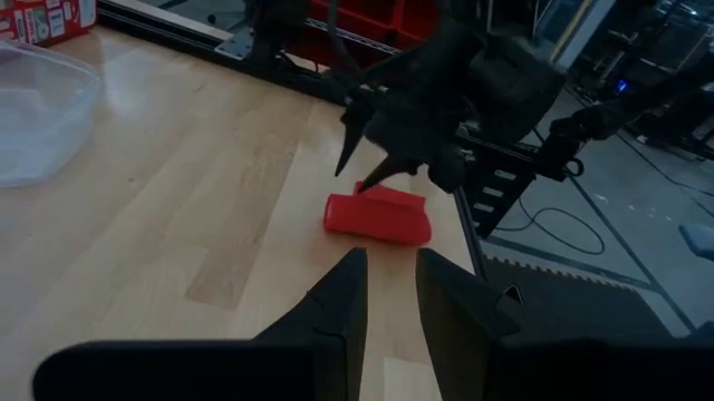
### Can you estimate how long the bandage is?
(a) 274 mm
(b) 127 mm
(b) 127 mm

### what is distance of the bandage to the camera
(a) 98 mm
(b) 201 mm
(c) 47 mm
(d) 413 mm
(d) 413 mm

